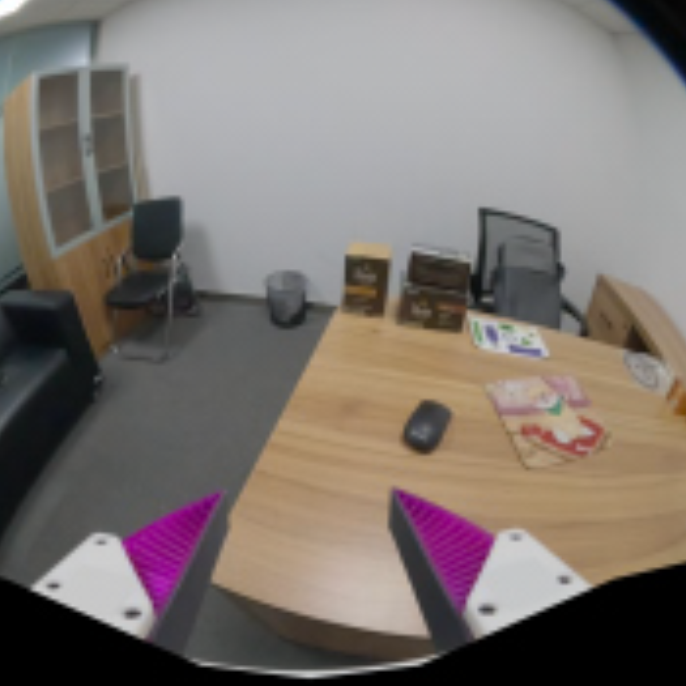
### distance the wooden desk at pixel 343,499 and the spot at pixel 272,295
Report lengths in centimeters.
172.7

### distance the black mouse at pixel 425,425 and the spot at pixel 68,460
Report lengths in centimeters.
159.2

### distance the spot at pixel 468,472 and the spot at pixel 49,288
Report lengths in centimeters.
206.3

### distance the spot at pixel 115,288 and the spot at pixel 488,323
Report lengths in centimeters.
197.6

### Give the depth of the wooden desk at pixel 343,499 relative to the camera. Report lengths in centimeters.
42.0

### Estimate the distance from the camera to the black mouse at pixel 425,425. Report lengths in centimeters.
49.1

